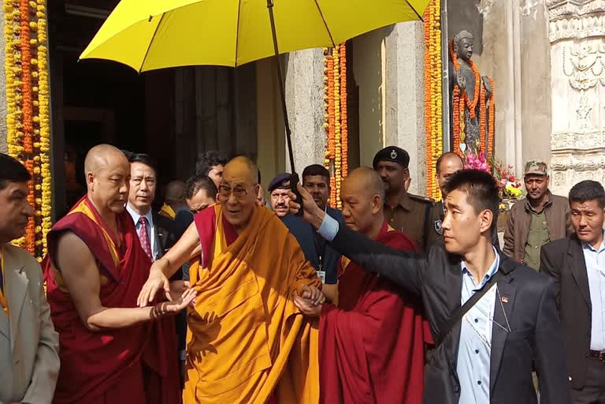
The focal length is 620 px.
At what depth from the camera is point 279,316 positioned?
9.95 feet

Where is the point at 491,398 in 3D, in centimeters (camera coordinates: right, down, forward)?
(75, 78, 243)

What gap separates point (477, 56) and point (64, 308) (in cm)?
932

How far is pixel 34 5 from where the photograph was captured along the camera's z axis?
5246 millimetres

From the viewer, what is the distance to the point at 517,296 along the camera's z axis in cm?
245

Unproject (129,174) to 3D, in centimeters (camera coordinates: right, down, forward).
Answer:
(-87, -14, 309)

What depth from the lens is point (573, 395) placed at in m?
3.79

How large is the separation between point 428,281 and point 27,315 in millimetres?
1674

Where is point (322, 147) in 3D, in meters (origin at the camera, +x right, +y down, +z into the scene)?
(0.23, -0.63, 7.18)

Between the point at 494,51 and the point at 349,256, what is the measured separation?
8961mm

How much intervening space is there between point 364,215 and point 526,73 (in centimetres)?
890

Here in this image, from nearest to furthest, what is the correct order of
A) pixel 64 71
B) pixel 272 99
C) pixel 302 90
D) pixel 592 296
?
1. pixel 592 296
2. pixel 302 90
3. pixel 272 99
4. pixel 64 71

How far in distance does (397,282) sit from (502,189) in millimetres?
7298

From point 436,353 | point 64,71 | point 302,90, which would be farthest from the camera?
point 64,71

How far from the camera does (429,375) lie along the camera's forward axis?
2619mm

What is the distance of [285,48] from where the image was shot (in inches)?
151

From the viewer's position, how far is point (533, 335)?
8.01 feet

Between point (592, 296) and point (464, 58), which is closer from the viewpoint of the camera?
point (592, 296)

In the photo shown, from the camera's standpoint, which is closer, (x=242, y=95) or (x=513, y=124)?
(x=242, y=95)

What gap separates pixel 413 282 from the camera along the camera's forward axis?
279 centimetres

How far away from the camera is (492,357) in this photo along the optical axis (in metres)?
2.42

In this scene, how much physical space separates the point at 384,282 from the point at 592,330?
5.63 feet

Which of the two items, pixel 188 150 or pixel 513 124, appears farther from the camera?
pixel 513 124
